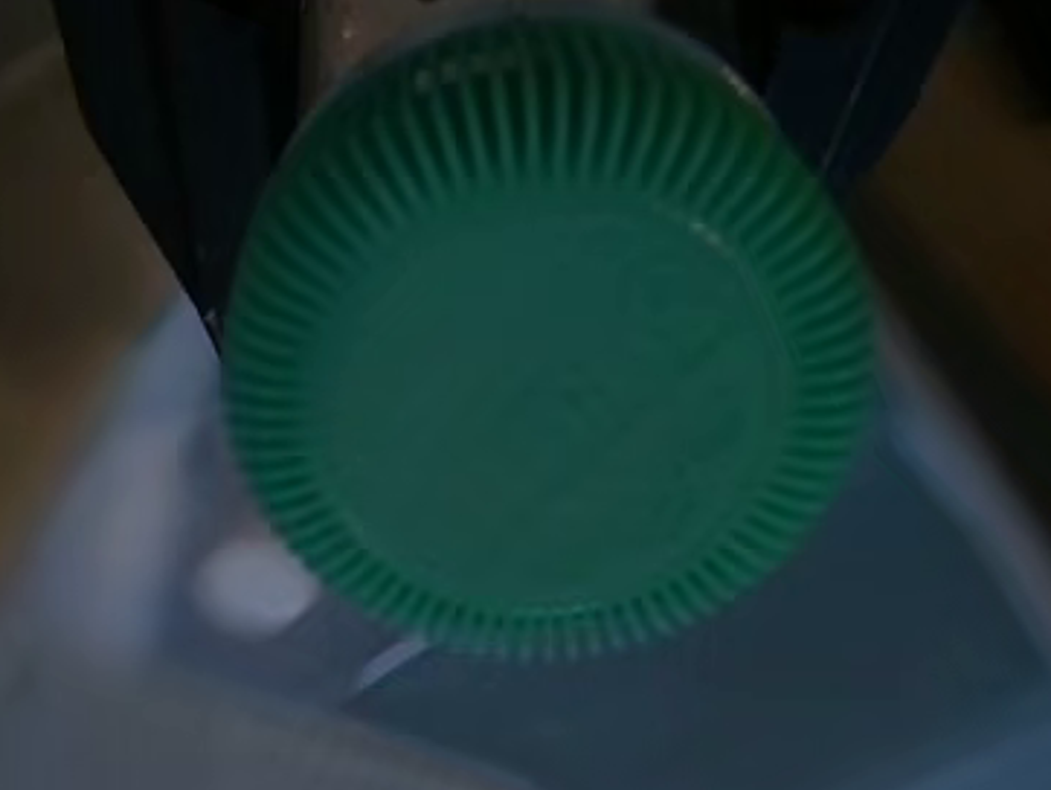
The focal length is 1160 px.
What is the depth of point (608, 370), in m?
0.064
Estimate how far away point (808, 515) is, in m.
0.069
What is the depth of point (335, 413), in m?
0.066
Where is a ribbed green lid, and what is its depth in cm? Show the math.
Location: (547, 387)
Edge pixels: (361, 77), (714, 606)
Size in the image = √((714 − 361)² + (606 − 77)²) = 636 px
Actual size ≈ 3.8 cm
Depth = focal length × actual size / size in the image = 1160 × 3.8 / 636 = 6.9 cm
